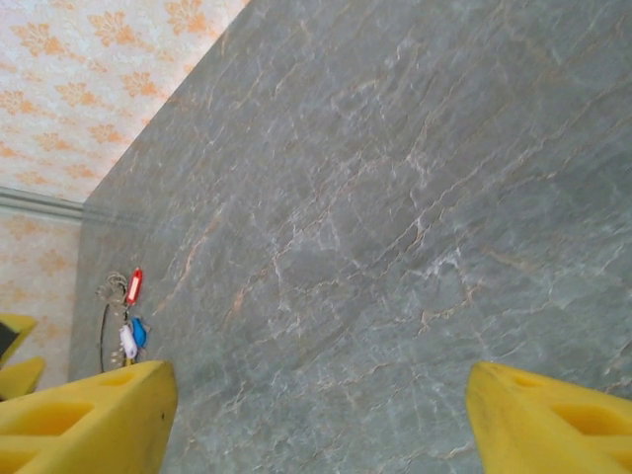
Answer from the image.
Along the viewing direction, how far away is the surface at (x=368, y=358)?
The surface at (x=368, y=358) lies at roughly 0.250 metres from the camera.
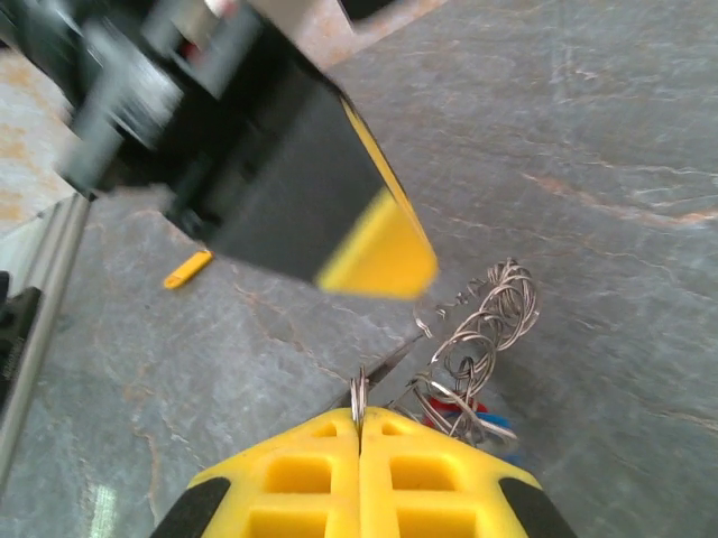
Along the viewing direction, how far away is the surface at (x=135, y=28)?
The surface at (x=135, y=28) lies at roughly 0.115 metres from the camera.
